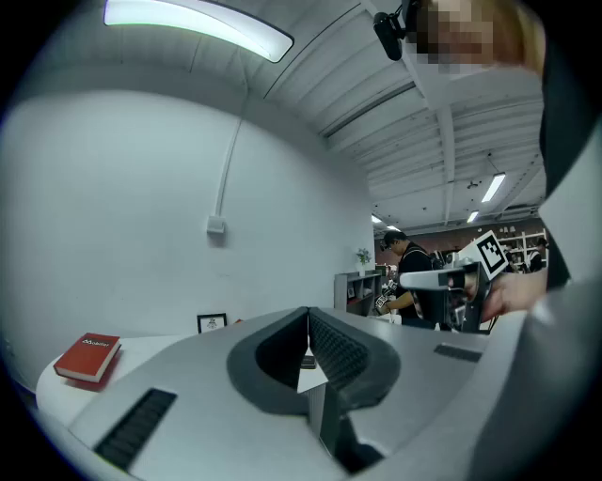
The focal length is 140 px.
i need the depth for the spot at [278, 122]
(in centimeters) roughly 106.2 centimeters
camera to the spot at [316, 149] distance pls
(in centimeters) roughly 134.8 centimeters
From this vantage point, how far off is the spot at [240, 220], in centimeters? roughly 80.0 centimeters
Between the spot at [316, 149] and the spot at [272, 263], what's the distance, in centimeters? roughly 124.0 centimeters
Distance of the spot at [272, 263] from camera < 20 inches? no
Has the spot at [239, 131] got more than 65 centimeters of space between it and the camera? yes
